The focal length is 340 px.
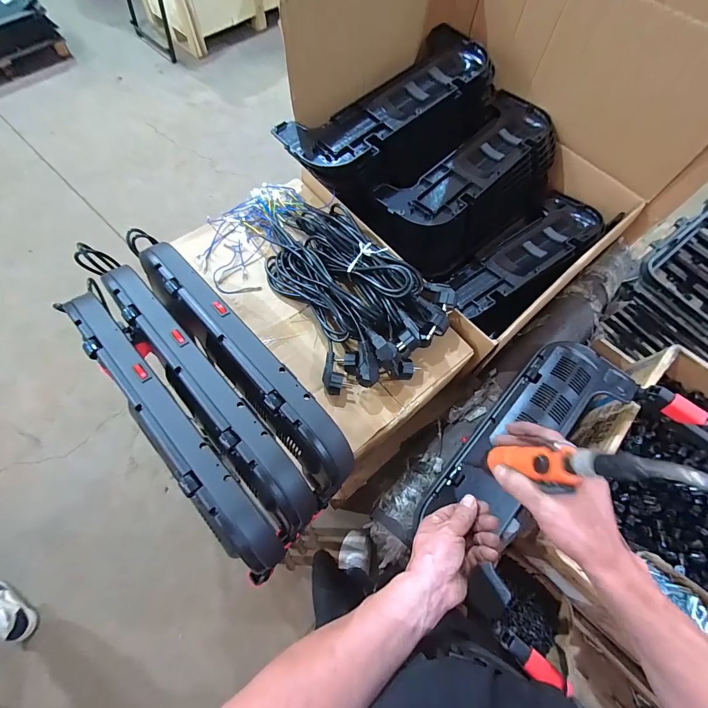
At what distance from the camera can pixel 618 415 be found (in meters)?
0.670

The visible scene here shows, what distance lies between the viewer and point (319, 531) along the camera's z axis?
1.305m

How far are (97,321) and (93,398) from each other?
54.14 inches

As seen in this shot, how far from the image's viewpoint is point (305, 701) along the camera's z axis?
1.091 ft

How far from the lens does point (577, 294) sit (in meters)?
0.740

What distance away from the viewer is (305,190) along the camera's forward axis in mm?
745

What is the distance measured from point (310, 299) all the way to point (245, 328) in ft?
0.539

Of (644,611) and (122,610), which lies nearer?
(644,611)

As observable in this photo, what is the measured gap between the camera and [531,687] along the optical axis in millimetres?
334

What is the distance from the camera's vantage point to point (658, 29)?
59.9 centimetres

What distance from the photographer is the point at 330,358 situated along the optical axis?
1.893 feet

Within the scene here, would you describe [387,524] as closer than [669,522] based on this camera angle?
Yes

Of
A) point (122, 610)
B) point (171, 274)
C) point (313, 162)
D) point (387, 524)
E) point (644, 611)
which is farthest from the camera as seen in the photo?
point (122, 610)

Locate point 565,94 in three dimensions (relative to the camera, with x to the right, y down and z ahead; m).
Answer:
(0.464, -0.570, 0.749)

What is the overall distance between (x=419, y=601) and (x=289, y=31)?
0.849m

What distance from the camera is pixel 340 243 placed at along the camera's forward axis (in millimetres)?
610

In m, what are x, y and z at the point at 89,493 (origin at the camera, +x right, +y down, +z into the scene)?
(-1.056, 0.555, 1.357)

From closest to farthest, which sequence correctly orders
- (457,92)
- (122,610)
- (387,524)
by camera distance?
(387,524) < (457,92) < (122,610)

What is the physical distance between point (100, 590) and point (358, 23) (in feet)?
6.123

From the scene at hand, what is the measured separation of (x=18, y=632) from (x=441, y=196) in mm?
1830

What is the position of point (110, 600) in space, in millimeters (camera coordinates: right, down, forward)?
(-910, 923, 1274)

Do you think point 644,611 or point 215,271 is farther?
point 215,271

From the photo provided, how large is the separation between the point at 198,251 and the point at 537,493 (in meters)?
0.677
